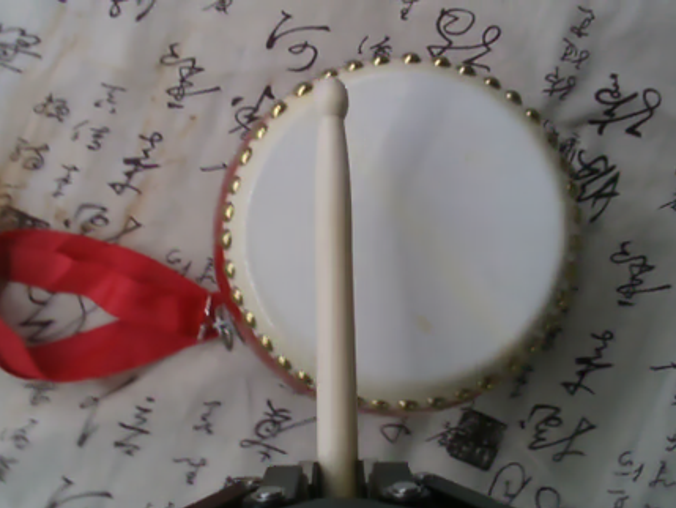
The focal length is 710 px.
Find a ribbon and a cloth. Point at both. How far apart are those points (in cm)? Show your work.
Ribbon: at (59, 261), depth ≈ 41.6 cm
Cloth: at (46, 112), depth ≈ 42.8 cm
Offset in the image plane ≈ 9.0 cm
Depth offset = 42.8 − 41.6 = 1.2 cm
Straight-line distance = √(offset in the image plane² + depth offset²) = √(9.0² + 1.2²) = 9.1 cm
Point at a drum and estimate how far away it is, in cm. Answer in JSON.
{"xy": [465, 215], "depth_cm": 31.8}
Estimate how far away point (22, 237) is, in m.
0.417
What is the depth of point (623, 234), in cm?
43.6
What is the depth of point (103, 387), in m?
0.421
